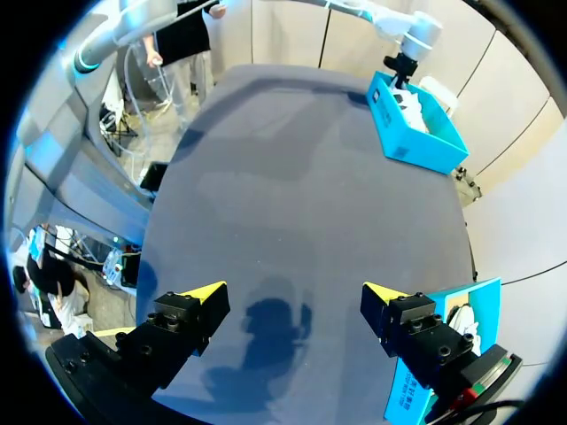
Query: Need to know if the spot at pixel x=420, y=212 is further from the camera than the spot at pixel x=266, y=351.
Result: Yep
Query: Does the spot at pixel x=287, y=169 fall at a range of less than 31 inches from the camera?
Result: Yep
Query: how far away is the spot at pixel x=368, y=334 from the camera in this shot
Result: I'd say 12.9 inches.
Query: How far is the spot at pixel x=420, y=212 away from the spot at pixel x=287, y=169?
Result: Around 15.4 inches, point to point.
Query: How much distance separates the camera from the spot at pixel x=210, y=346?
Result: Looks like 11.5 inches.
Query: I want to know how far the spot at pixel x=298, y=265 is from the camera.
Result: Depth: 14.8 inches.
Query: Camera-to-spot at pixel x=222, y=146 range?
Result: It's 18.6 inches away.
